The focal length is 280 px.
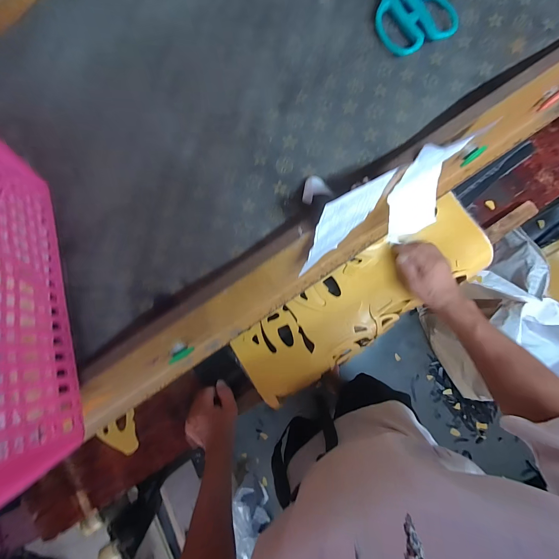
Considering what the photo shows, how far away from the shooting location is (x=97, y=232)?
31.8cm

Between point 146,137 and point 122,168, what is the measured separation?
0.05 metres

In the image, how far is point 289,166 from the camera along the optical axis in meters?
0.32

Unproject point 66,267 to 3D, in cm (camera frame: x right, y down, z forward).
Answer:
(-23.5, -1.3, 30.8)

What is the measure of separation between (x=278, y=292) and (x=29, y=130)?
0.42 meters

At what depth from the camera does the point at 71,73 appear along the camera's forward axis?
1.149 ft

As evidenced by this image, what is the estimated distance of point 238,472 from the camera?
1.35 metres

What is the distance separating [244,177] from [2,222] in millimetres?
221

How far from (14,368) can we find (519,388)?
56.5 cm

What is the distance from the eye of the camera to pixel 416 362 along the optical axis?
140.1cm

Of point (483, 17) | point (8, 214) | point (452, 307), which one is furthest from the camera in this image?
point (452, 307)

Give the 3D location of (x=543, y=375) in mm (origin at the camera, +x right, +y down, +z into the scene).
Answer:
(351, 127, 370)

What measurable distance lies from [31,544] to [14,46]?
1.09 m

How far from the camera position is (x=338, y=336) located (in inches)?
22.27

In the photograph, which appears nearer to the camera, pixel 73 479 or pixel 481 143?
pixel 481 143

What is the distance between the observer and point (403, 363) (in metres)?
1.41

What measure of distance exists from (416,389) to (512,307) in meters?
0.68

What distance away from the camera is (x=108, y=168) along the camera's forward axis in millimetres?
326

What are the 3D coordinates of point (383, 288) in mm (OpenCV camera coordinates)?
(209, 18, 561)

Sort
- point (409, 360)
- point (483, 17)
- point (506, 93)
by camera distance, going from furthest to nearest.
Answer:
point (409, 360)
point (483, 17)
point (506, 93)

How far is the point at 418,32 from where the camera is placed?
31.5cm

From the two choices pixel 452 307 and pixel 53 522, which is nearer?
pixel 452 307
